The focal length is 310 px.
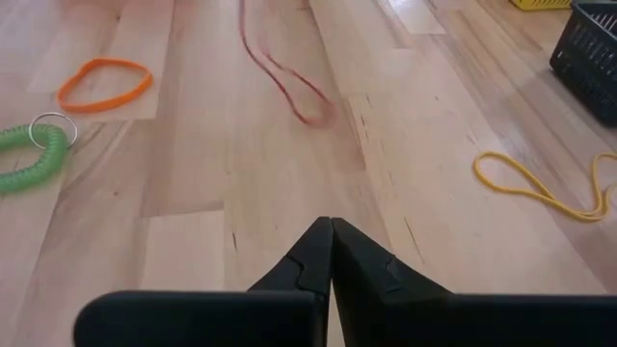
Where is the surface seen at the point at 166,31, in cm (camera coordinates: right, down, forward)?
(-12.7, -13.1, 28.2)

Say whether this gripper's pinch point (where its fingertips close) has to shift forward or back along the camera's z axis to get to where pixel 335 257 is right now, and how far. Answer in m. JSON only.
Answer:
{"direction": "back", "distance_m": 0.021}

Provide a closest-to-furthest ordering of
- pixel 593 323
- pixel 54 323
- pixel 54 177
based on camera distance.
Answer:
pixel 593 323, pixel 54 323, pixel 54 177

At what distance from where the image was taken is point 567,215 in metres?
0.200

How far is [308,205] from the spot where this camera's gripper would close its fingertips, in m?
0.079

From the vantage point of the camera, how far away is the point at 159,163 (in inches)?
7.74

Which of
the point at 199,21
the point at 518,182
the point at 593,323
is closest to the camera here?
the point at 593,323

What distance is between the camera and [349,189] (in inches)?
7.75

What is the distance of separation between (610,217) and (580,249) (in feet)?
0.133

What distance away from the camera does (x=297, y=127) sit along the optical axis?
0.737ft

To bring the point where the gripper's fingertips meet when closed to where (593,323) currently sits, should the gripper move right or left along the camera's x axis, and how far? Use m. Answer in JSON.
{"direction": "right", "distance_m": 0.021}

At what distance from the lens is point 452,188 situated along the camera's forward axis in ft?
0.671

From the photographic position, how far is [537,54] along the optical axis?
0.314 m

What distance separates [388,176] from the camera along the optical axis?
20.6 cm

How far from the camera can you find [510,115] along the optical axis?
25.4cm

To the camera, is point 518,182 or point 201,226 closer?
point 201,226

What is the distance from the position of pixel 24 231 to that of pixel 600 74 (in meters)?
0.410

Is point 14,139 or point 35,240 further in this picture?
point 14,139

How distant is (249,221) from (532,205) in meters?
0.182

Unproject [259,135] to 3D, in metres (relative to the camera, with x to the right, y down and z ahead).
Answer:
(-0.032, -0.028, 0.217)

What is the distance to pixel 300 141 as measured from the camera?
0.217 metres

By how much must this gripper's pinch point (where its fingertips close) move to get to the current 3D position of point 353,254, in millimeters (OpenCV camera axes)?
(1, 1, -34)

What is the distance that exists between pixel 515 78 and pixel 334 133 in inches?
7.59

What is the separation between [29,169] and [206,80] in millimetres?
128

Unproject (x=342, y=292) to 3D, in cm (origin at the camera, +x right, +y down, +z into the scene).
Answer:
(1.0, 3.2, 8.6)

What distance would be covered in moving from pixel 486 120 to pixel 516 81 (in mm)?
74

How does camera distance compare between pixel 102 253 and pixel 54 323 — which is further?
pixel 102 253
